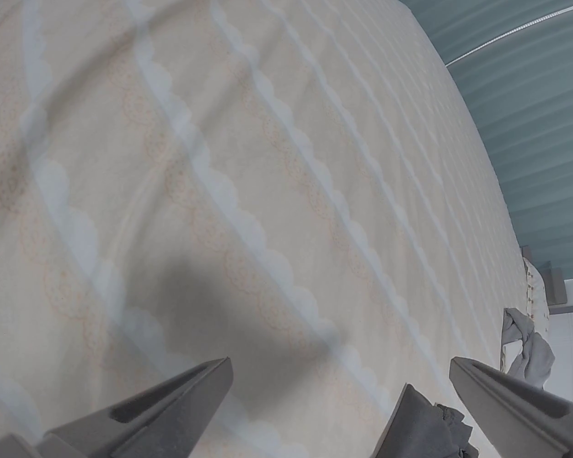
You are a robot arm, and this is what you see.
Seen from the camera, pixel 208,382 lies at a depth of 7.6cm.
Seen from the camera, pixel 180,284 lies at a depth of 11.3cm.
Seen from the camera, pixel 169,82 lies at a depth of 13.1cm.
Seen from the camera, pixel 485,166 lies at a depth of 68.3cm.
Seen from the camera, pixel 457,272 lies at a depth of 28.8cm.
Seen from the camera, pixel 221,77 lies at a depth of 15.2cm.
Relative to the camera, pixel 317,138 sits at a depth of 18.9cm.
